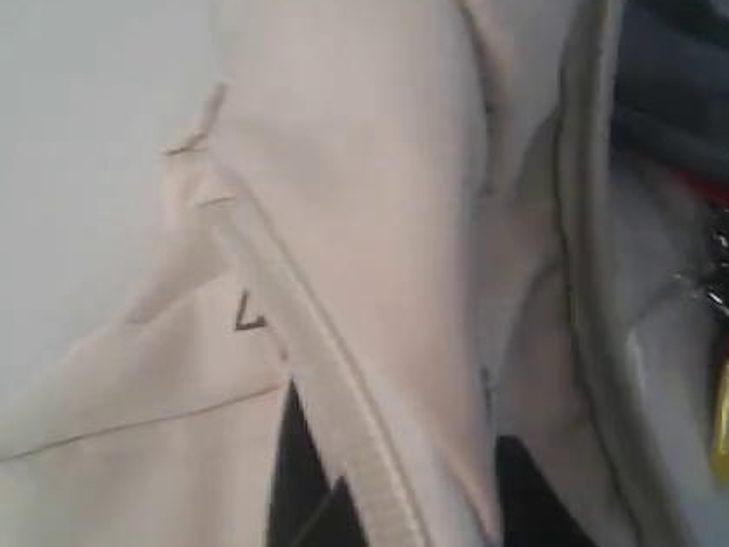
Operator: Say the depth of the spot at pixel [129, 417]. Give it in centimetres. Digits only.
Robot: 24.3
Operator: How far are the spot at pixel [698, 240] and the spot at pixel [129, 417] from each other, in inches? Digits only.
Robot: 7.5
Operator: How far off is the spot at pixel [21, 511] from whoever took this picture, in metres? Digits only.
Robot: 0.230
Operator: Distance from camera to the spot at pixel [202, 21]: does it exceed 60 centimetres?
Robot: no
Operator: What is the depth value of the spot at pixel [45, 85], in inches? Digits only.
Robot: 10.3
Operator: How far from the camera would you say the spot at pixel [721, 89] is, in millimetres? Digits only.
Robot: 209
